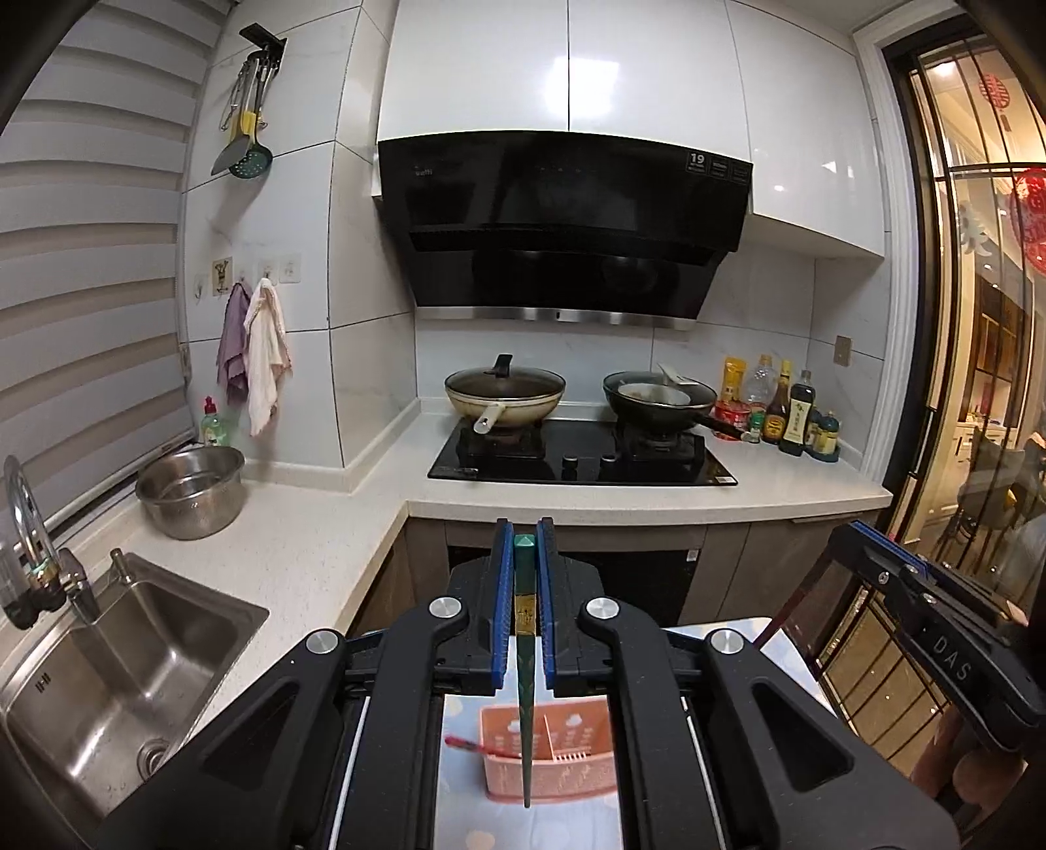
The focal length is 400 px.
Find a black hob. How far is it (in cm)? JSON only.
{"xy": [582, 458], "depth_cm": 102.5}
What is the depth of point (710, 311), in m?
1.225
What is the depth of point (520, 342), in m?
1.288
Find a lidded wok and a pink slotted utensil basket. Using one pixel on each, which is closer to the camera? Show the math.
Lidded wok: at (505, 392), depth ≈ 99.0 cm
Pink slotted utensil basket: at (575, 765), depth ≈ 24.9 cm
Comparison: 24.9 < 99.0
Closer: pink slotted utensil basket
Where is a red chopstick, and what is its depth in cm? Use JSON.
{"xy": [474, 745], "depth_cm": 23.6}
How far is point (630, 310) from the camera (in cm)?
116.5
